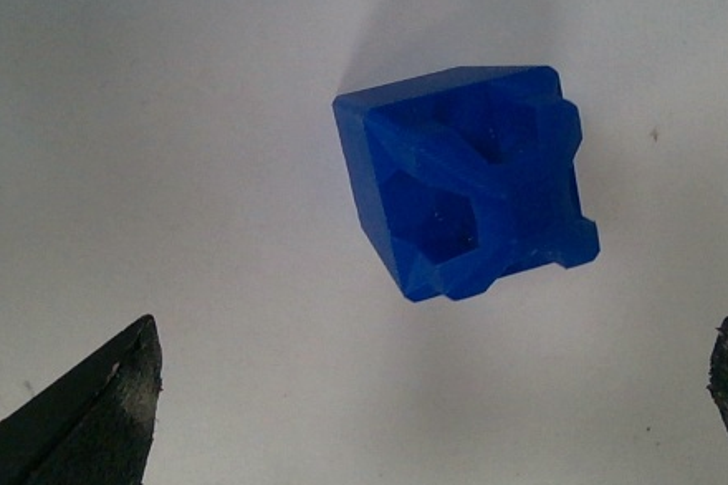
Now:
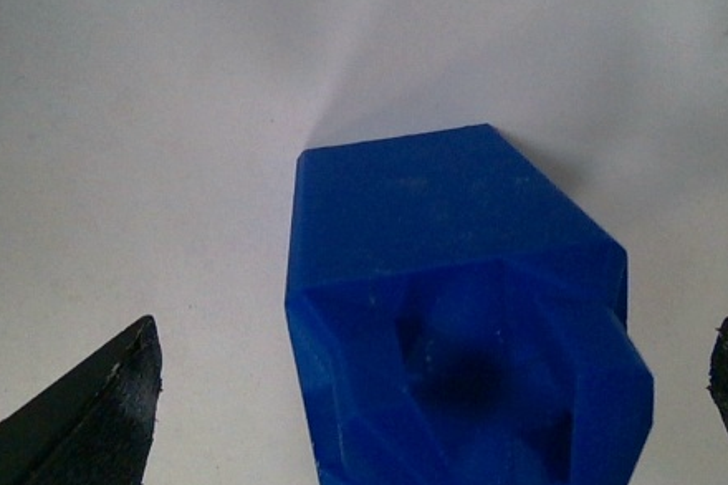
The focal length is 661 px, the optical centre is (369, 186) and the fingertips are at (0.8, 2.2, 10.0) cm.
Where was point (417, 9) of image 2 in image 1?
out of view
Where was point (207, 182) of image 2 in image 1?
[268, 126]
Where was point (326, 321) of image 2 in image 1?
[390, 120]
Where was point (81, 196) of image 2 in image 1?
[178, 143]
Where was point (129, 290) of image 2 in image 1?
[215, 216]
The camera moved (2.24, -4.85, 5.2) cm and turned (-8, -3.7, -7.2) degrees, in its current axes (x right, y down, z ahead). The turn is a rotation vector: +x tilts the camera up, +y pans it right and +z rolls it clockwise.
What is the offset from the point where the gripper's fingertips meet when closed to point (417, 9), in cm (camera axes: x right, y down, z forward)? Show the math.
In image 1: out of view, so can't triangulate
Depth ≈ 14.1 cm
Right of the camera = (x - centre x) · depth / focal length = (417 - 369) · 14.1 / 661 = 1.0 cm
Down from the camera = (y - centre y) · depth / focal length = (9 - 186) · 14.1 / 661 = -3.8 cm
From the fingertips = (right, down, depth) - fingertips = (1.0, -3.8, 14.1) - (0.8, 2.2, 10.0) = (0.2, -6.0, 4.1) cm
Between the fingers? no
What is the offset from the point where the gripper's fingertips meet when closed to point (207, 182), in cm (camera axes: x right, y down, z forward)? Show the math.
In image 1: (268, 126)
Lens distortion: small
Corrected for the turn = (268, 126) rotated by (8, 3.7, 7.2) degrees = (324, 22)
Parallax in y = 22 - 182 = -160 px
Pixels from centre = 22 - 186 = -164 px
Depth = (focal length · move down - pixels from centre · move ahead) / parallax = (661 · (-4.85) - (-164) · 5.2) / (-160) = (-3205.85 - (-852.8)) / (-160) = -2353.05 / (-160) = 14.7 cm
Right of the camera = (x - centre x) · depth / focal length = (207 - 369) · 14.7 / 661 = -3.6 cm
Down from the camera = (y - centre y) · depth / focal length = (182 - 186) · 14.7 / 661 = -0.1 cm
From the fingertips = (right, down, depth) - fingertips = (-3.6, -0.1, 14.7) - (0.8, 2.2, 10.0) = (-4.4, -2.3, 4.7) cm
Between the fingers? no
